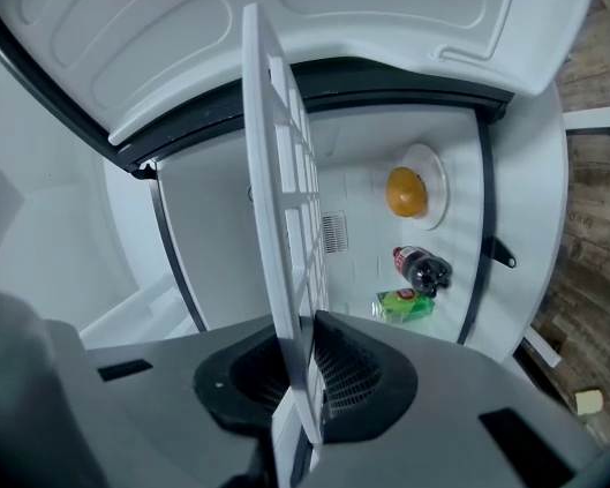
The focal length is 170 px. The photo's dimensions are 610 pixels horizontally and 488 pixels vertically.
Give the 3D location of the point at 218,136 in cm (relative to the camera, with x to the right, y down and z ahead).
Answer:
(-9.7, -11.6, 16.0)

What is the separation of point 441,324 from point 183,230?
461 millimetres

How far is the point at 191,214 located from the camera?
0.244 metres

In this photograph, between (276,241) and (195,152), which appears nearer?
(276,241)

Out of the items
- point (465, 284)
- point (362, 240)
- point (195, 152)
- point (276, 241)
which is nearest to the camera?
point (276, 241)

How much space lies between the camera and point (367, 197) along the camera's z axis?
362mm

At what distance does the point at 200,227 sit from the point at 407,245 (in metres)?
0.414

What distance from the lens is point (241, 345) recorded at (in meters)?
0.067

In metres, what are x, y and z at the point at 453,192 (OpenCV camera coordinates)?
(0.209, -0.069, 0.190)

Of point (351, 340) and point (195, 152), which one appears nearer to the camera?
point (351, 340)

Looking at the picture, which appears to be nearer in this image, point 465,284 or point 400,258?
point 465,284

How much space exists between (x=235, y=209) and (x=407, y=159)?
0.368m

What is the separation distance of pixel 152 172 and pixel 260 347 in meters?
0.260

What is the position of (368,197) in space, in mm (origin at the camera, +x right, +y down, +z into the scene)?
(141, -101, 361)

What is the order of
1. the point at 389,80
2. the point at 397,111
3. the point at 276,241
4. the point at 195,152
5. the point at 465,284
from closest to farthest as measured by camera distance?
the point at 276,241, the point at 389,80, the point at 397,111, the point at 195,152, the point at 465,284

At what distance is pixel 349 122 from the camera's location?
0.160 metres

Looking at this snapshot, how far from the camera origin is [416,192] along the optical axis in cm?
24.4

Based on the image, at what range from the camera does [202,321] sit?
25.5 cm

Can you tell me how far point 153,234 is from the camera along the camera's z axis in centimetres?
84.9

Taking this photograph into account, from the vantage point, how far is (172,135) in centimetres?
11.9

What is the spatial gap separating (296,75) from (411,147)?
0.258 m

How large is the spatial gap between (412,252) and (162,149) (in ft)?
1.271

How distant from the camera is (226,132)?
0.153 m
